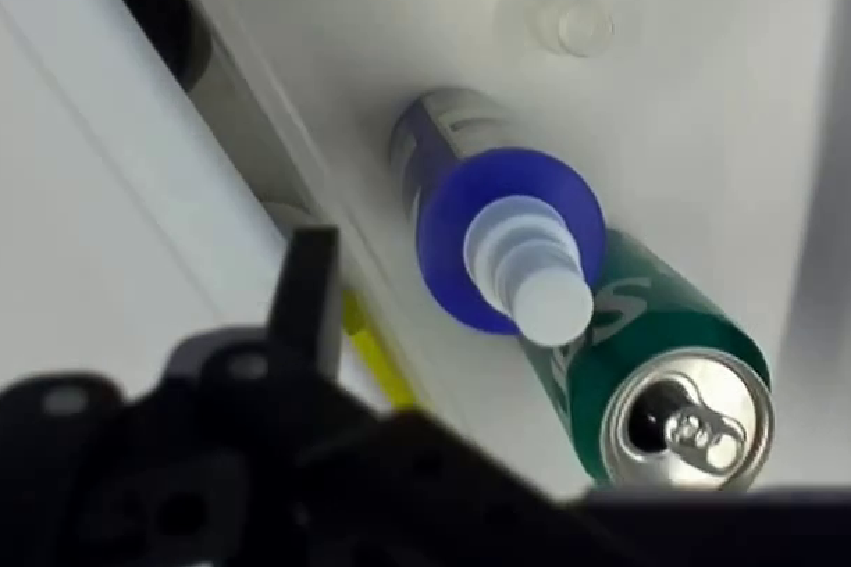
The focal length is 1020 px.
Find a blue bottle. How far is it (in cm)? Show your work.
Pixel: (502, 206)
Edge pixels: (431, 293), (551, 155)
Size in pixels = sqrt((551 - 431)^2 + (293 - 155)^2) = 183 px
True size: about 4.7 cm
Depth = focal length * true size / size in pixels = 1020 * 4.7 / 183 = 26.2 cm
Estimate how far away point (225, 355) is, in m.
0.115
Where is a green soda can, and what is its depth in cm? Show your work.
Pixel: (657, 384)
Edge pixels: (589, 473), (718, 308)
Size in pixels = sqrt((718 - 589)^2 + (473 - 308)^2) = 209 px
True size: about 6.3 cm
Depth = focal length * true size / size in pixels = 1020 * 6.3 / 209 = 30.7 cm
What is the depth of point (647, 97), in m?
0.408
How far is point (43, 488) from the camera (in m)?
0.094
